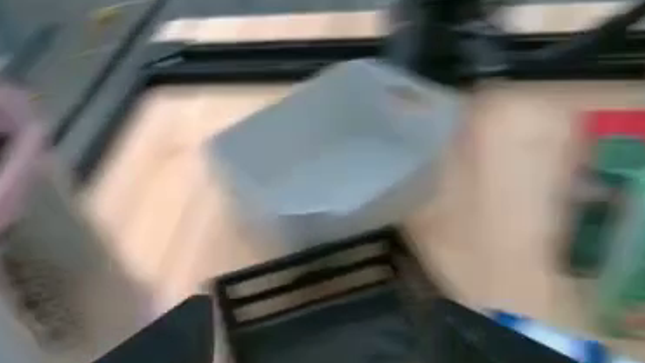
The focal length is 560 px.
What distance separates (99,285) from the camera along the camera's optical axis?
15.02 inches

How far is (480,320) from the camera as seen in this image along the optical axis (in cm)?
9.2

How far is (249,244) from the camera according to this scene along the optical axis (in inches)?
19.72

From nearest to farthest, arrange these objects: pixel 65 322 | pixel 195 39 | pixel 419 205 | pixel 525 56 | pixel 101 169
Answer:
pixel 65 322 → pixel 419 205 → pixel 101 169 → pixel 525 56 → pixel 195 39

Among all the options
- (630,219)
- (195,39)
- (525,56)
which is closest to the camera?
(630,219)

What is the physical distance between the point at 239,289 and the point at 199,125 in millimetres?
288

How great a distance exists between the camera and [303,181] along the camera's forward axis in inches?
21.81

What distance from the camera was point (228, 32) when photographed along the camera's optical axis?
79.7 centimetres

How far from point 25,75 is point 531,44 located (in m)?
2.58

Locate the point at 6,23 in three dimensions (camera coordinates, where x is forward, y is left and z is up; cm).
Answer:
(263.3, 153.0, 76.5)

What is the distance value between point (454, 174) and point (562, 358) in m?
0.48

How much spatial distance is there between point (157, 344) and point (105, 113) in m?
0.63

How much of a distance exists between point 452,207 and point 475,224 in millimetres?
27

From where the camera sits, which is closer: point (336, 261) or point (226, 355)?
point (226, 355)

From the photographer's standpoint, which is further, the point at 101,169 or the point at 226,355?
the point at 101,169

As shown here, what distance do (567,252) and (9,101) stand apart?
0.41 m

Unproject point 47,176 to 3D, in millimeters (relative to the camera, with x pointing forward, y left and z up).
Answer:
(338, 172, 3)

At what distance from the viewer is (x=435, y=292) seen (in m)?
0.39

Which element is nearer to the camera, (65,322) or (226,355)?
(65,322)

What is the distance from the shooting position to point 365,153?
1.902ft

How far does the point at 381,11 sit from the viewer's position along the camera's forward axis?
0.81 metres

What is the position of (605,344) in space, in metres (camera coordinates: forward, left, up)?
(0.404, -0.197, -0.115)

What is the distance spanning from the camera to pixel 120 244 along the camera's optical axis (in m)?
0.51
